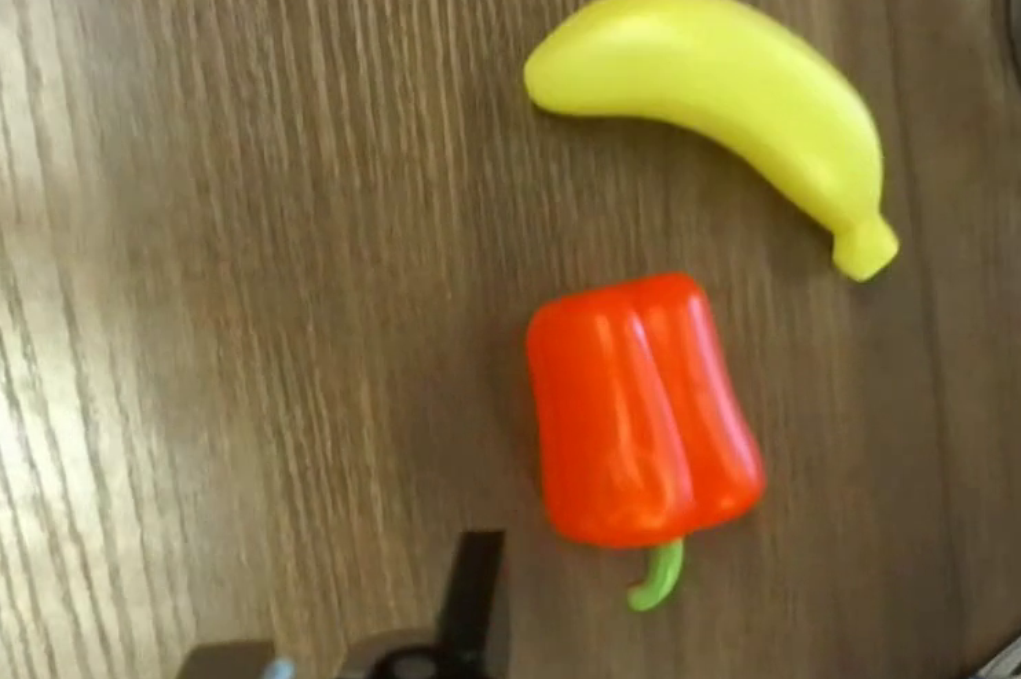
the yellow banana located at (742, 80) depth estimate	21.7 centimeters
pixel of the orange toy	(635, 408)
